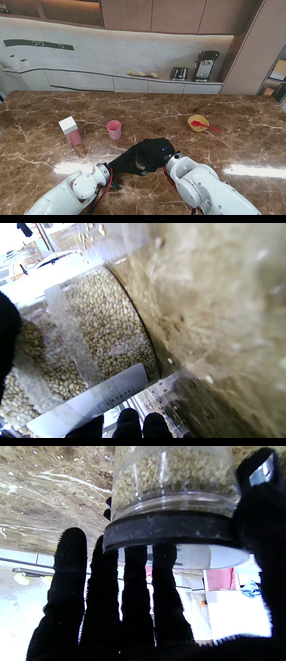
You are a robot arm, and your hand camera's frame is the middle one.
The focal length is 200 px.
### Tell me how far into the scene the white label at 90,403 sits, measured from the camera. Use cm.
9 centimeters

